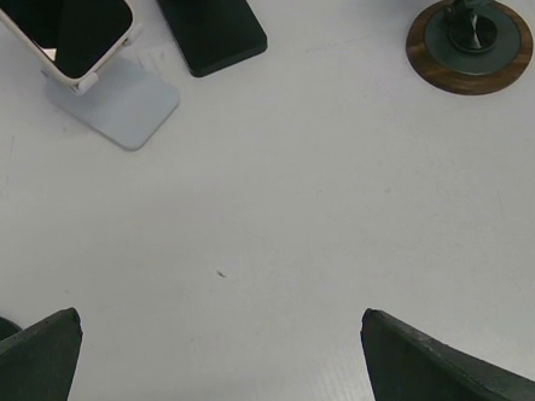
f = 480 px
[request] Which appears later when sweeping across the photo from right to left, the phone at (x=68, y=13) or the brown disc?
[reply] The phone
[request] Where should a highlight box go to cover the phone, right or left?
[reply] Left
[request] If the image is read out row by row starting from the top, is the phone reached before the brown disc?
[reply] Yes
